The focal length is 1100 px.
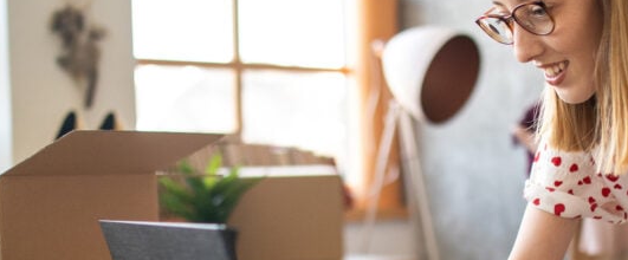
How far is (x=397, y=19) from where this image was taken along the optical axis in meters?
4.73

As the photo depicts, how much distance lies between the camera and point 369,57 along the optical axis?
4.61 m

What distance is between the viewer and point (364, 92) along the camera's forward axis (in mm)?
4626

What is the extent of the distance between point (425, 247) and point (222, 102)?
3.54 feet

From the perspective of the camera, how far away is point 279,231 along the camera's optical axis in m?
3.06

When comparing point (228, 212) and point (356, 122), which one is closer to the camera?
point (228, 212)

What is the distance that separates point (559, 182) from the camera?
1406mm

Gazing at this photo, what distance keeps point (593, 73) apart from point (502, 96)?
301 centimetres

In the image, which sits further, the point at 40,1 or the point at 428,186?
the point at 428,186

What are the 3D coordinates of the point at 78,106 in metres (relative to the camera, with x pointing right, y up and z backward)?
(-0.67, 0.06, -3.16)

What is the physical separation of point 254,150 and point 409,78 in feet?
2.07

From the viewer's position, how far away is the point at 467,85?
149 inches

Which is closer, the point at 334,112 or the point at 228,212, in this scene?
the point at 228,212

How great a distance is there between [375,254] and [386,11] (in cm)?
102

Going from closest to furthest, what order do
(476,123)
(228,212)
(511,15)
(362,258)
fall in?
(511,15), (228,212), (362,258), (476,123)

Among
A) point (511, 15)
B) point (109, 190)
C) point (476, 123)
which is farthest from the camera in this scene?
point (476, 123)

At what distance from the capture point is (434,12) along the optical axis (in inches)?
179

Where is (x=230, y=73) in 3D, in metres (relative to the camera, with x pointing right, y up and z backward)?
(-0.32, 0.21, -4.25)

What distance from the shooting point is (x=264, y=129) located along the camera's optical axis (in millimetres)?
4364

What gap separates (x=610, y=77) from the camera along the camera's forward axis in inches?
49.0

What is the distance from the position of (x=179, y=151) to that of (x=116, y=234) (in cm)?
47

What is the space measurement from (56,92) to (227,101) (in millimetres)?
1192

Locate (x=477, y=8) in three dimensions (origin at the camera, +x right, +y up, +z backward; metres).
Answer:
(0.65, 0.48, -4.36)
